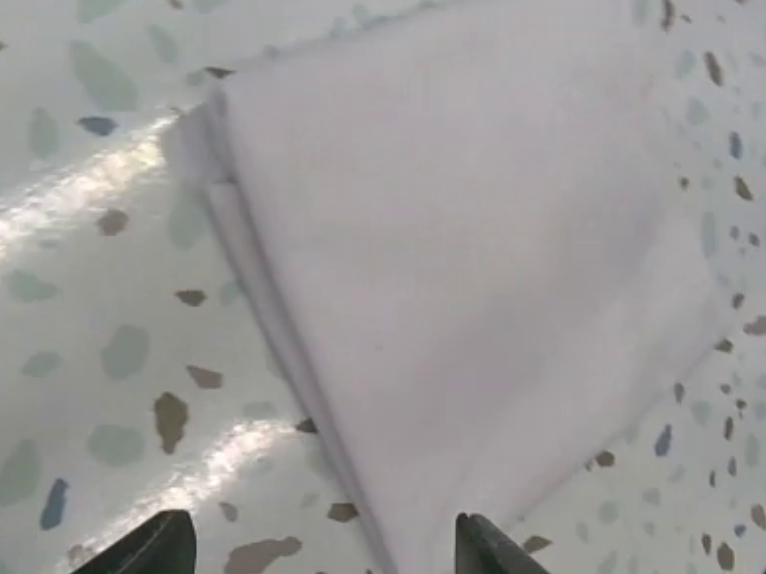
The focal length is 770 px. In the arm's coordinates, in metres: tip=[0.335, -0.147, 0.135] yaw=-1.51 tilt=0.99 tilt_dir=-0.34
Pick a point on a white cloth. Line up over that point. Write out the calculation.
White cloth: at (462, 244)
Where the gripper would land: (140, 481)
Offset right in the picture ≈ 0.139 m
Offset up in the picture ≈ 0.098 m
Picture right, in the arm's axes = (cos(yaw), sin(yaw)) = (cos(-1.51), sin(-1.51)) = (0.061, -0.998)
Picture up, in the arm's axes = (-sin(yaw), cos(yaw)) = (0.998, 0.061)
Move = offset right × picture right + offset up × picture up = 0.139 × (0.061, -0.998) + 0.098 × (0.998, 0.061) = (0.106, -0.133) m
New position = tip + move = (0.335, -0.147) + (0.106, -0.133) = (0.441, -0.280) m
Length of the move = √(0.106² + (-0.133)²) = 0.170 m
Lined up before the move (within 0.02 m)? 0.170 ≥ 0.02, so no
